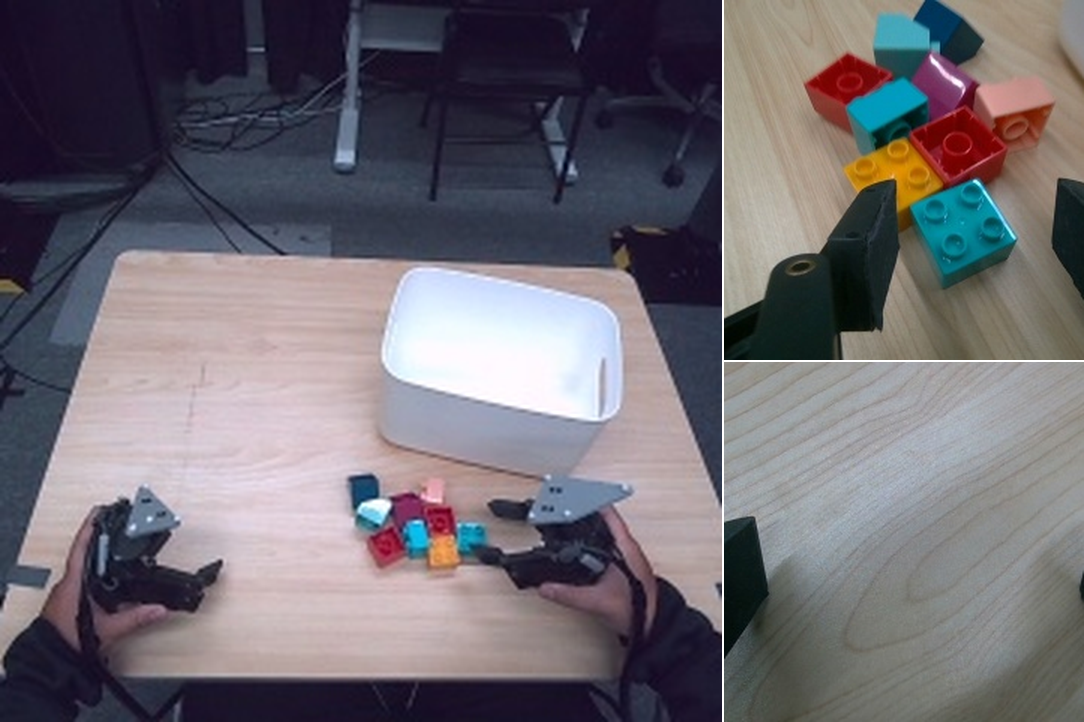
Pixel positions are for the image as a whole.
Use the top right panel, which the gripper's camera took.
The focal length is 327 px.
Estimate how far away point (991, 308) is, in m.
0.13
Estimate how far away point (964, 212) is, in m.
0.13
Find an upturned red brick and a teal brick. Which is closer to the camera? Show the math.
Upturned red brick: pixel (958, 146), depth ≈ 14.8 cm
Teal brick: pixel (961, 228), depth ≈ 12.3 cm
Comparison: 12.3 < 14.8
Closer: teal brick
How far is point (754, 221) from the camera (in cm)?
14.3
